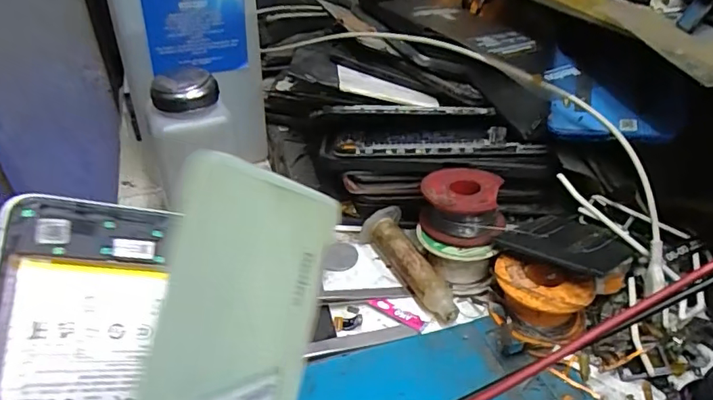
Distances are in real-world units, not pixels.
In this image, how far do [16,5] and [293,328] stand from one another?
4.387 feet

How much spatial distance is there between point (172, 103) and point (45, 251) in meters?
0.172

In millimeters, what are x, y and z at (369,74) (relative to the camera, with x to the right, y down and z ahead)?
(10, -99, 412)

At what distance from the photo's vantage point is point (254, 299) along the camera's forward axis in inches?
4.79

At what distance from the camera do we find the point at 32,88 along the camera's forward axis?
4.142ft

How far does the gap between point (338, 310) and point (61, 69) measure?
1227 mm

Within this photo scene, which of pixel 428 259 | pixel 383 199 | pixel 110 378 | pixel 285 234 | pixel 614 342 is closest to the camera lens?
pixel 285 234

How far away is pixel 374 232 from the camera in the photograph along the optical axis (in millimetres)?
346

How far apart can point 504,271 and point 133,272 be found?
19.8cm

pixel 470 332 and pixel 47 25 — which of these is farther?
pixel 47 25

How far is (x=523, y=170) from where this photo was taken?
0.349 metres

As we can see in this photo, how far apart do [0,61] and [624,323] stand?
1438 millimetres

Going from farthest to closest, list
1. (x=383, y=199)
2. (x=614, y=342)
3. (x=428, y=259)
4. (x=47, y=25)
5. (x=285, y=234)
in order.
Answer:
1. (x=47, y=25)
2. (x=383, y=199)
3. (x=428, y=259)
4. (x=614, y=342)
5. (x=285, y=234)

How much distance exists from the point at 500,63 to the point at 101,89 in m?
1.215

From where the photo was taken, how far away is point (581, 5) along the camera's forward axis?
1.095ft

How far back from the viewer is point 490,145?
13.77 inches

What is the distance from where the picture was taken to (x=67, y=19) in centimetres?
121.3

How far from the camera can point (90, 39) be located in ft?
4.141

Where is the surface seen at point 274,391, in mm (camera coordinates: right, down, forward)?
(-22, 51, 138)

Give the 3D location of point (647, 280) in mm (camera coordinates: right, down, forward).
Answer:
(165, 46, 297)

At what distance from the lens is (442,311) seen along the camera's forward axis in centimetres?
30.0
